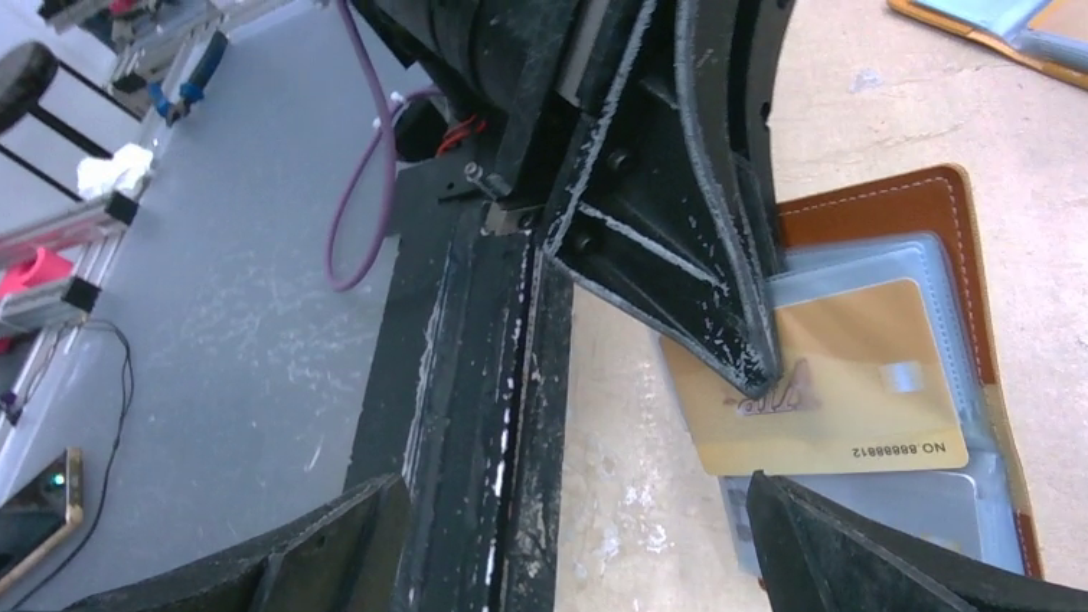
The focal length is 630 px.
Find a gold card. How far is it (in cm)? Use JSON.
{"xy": [856, 414], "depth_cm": 17.9}
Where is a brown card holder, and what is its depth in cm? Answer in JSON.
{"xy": [917, 202], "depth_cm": 15.9}
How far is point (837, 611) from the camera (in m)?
0.10
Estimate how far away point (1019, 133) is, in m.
0.30
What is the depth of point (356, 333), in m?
0.44
